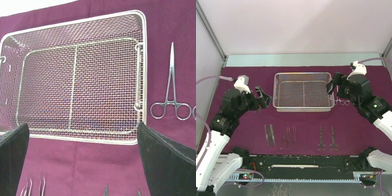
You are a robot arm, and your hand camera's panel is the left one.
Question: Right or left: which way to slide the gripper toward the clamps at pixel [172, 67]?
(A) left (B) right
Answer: B

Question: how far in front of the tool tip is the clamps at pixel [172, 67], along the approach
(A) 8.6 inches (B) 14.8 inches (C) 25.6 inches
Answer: A

